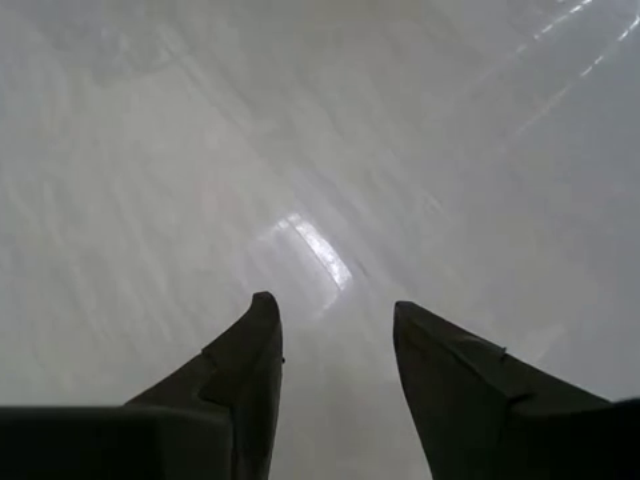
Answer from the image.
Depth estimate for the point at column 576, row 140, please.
The point at column 576, row 140 sits about 20.0 centimeters away.

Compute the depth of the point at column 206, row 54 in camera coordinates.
Around 19.4 centimeters.

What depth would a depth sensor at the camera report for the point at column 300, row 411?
The point at column 300, row 411 sits about 15.3 centimeters away.

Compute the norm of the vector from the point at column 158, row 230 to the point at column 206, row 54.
Somewhere around 8.7 centimeters.

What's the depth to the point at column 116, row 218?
Roughly 16.7 centimeters.

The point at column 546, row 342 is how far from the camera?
The depth is 17.0 centimeters.

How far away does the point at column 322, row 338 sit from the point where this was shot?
Approximately 16.2 centimeters.

